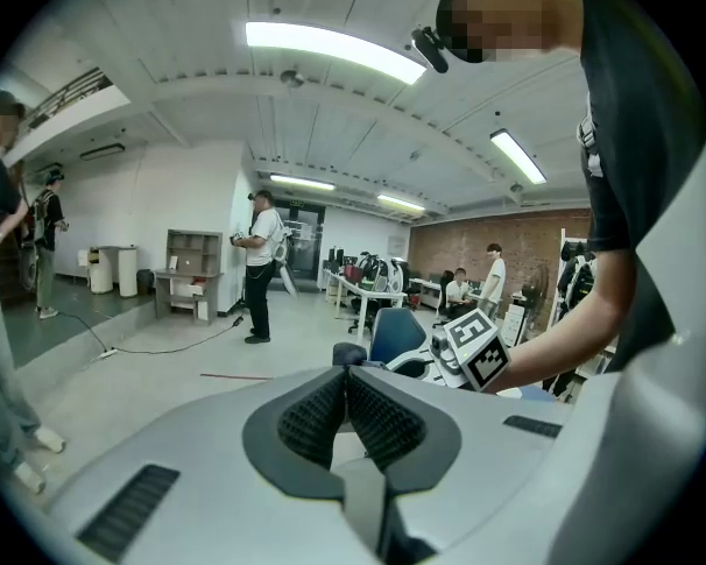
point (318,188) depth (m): 4.2
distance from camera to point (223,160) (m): 2.1
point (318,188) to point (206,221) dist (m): 2.9
